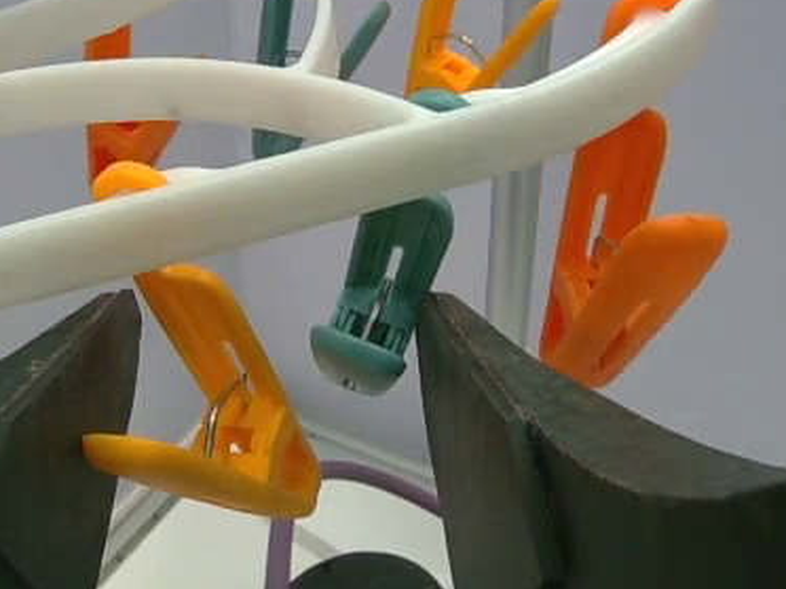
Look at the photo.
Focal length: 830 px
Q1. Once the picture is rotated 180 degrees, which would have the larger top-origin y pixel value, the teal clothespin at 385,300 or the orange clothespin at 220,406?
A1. The teal clothespin.

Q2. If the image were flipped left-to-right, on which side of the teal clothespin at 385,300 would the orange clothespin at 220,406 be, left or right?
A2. Right.

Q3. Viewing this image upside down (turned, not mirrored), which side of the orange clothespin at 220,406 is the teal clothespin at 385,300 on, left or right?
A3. Left.

